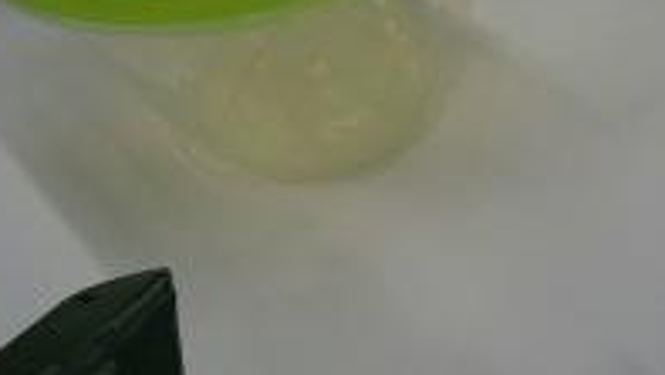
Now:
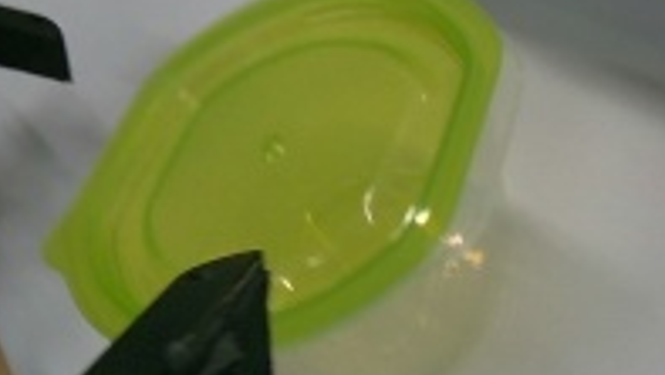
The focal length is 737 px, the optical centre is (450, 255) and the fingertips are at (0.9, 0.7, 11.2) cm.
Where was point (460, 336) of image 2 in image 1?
[394, 137]
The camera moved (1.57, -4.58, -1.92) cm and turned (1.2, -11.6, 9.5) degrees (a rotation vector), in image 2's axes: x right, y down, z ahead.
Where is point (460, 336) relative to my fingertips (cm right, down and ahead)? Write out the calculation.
Same point in image 1: (394, 137)
Lens distortion: small
Without the rotation = (394, 137) rotated by (-1.2, 11.6, -9.5) degrees = (526, 151)
Disparity in y = 151 - 336 = -185 px
Pixels from centre = 151 - 255 = -104 px
Depth = (focal length * move down - pixels from centre * move ahead) / disparity = (737 * (-4.58) - (-104) * (-1.92)) / (-185) = (-3375.46 - 199.68) / (-185) = -3575.14 / (-185) = 19.3 cm
Right of the camera = (x - centre x) * depth / focal length = (460 - 450) * 19.3 / 737 = 0.3 cm
Down from the camera = (y - centre y) * depth / focal length = (336 - 255) * 19.3 / 737 = 2.1 cm
Offset = (right, down, depth) - fingertips = (0.3, 2.1, 19.3) - (0.9, 0.7, 11.2) = (-0.6, 1.4, 8.1) cm
If I closed now, would that point be between the fingertips? no
